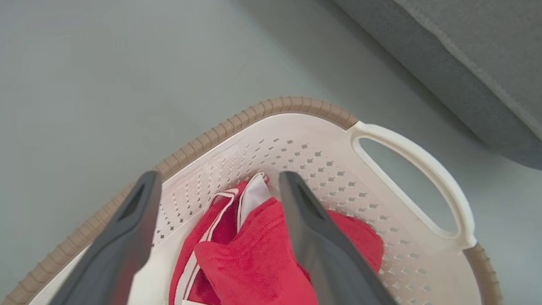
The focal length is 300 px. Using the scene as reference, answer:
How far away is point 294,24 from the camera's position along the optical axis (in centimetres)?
49.2

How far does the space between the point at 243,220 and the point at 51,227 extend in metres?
0.236

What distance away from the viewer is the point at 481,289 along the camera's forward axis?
0.220 metres

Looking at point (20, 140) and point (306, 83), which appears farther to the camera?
point (306, 83)

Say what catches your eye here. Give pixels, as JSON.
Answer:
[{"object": "side handle", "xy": [421, 170]}]

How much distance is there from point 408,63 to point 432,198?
198mm

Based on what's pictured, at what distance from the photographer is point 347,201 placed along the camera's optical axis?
0.306 meters

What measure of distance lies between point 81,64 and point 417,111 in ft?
1.669

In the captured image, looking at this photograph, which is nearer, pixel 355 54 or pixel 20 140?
pixel 20 140

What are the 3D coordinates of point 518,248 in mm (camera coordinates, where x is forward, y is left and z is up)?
(466, -361, -140)

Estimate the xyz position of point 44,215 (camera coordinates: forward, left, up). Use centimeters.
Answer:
(31.7, 27.3, -7.7)

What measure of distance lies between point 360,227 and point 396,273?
0.167ft

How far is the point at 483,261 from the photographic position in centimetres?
21.8

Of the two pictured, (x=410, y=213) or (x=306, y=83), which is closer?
(x=410, y=213)

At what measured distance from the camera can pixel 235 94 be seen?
1.408 ft

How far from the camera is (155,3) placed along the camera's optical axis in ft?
1.456

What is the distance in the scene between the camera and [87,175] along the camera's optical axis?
344 millimetres

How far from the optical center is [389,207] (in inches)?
10.63
